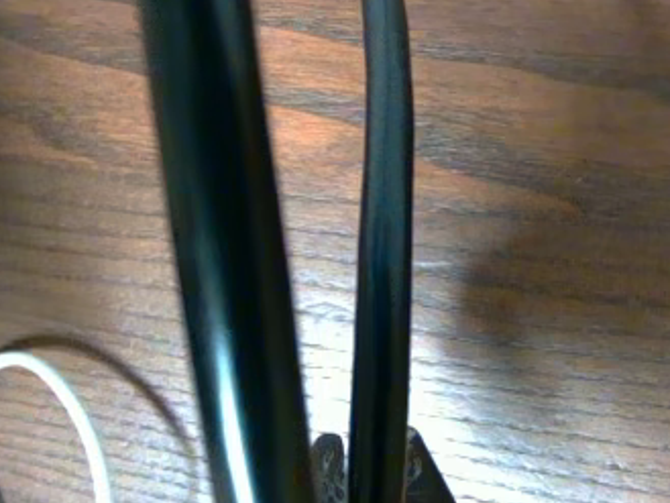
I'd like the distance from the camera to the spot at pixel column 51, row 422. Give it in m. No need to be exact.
0.16 m.

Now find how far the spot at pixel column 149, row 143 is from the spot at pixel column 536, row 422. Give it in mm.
97 mm.

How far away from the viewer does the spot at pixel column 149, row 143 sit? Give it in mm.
142 mm.

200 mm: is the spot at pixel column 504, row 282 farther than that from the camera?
No.

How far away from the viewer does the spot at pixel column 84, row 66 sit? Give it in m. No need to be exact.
0.14 m.

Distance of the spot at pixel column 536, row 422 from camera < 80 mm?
No.

